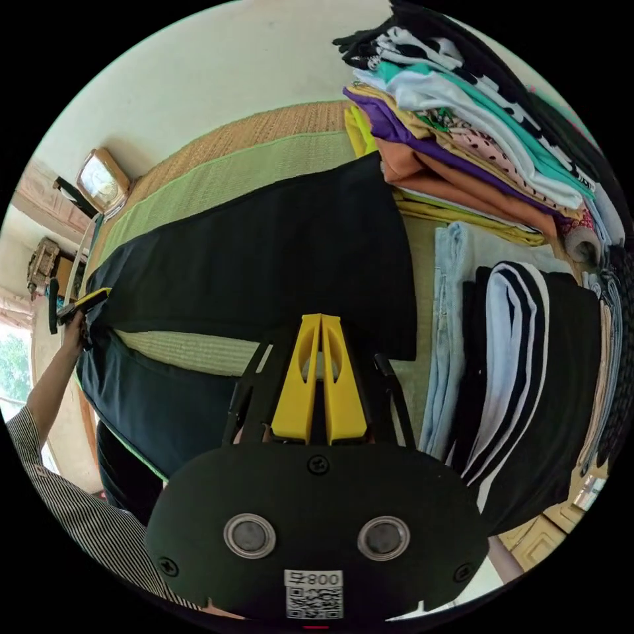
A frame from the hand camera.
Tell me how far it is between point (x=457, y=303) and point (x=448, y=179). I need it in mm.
126
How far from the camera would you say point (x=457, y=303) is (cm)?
14.2
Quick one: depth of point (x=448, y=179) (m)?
0.124
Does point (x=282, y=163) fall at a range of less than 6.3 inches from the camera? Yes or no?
No.
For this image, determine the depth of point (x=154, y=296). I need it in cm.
25.0
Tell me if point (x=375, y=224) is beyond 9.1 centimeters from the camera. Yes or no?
Yes.
